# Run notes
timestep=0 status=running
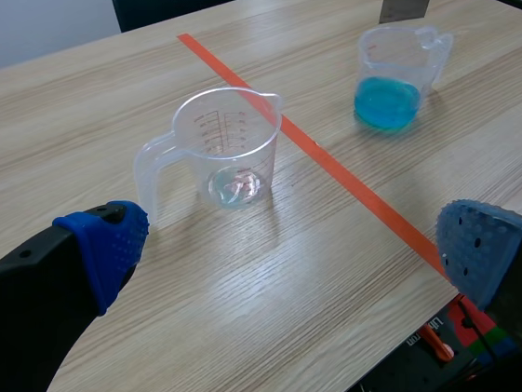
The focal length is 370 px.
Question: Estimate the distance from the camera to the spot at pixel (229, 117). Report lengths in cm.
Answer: Close to 35.5 cm.

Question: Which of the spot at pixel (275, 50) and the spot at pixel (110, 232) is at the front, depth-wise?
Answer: Closer: the spot at pixel (110, 232)

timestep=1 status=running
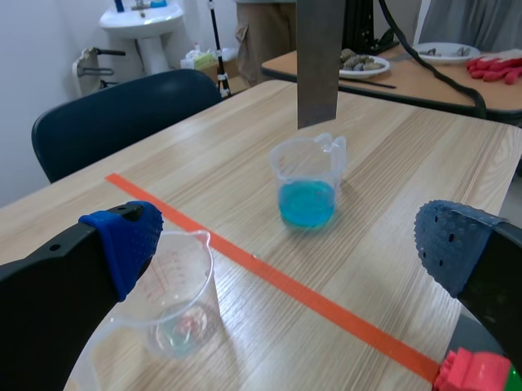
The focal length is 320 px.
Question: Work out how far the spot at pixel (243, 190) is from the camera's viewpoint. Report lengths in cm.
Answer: Roughly 48.9 cm.

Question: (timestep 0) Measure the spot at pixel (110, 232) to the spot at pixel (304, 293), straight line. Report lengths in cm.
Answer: Roughly 23.5 cm.

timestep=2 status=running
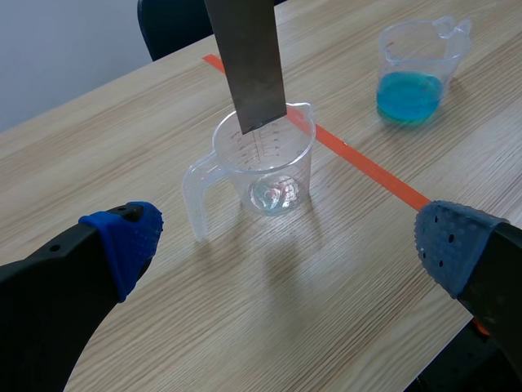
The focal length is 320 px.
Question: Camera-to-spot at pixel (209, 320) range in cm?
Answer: Around 27.9 cm.

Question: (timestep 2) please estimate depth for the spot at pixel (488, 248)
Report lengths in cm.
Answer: It's about 7.5 cm away.

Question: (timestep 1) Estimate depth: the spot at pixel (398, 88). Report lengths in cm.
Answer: The spot at pixel (398, 88) sits about 76.0 cm away.

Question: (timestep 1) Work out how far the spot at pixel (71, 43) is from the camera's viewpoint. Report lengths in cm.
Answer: Depth: 214.6 cm.

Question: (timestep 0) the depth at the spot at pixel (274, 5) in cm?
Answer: It's about 66.0 cm away.

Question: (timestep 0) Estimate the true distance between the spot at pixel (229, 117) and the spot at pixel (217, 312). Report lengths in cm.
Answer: Around 18.0 cm.

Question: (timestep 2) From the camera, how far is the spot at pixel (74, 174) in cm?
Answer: Its depth is about 41.7 cm.

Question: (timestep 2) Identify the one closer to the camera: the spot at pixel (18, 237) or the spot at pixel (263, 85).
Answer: Going with the spot at pixel (263, 85).

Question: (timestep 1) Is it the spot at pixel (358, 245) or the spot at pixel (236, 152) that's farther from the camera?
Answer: That would be the spot at pixel (236, 152).

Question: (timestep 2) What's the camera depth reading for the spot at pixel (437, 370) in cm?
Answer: Close to 25.5 cm.

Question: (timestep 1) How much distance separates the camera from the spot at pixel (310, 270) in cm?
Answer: Depth: 36.1 cm.

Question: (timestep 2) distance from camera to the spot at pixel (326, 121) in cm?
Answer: About 41.5 cm from the camera.

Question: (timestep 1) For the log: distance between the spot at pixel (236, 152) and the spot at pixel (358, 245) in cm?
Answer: Around 29.4 cm.

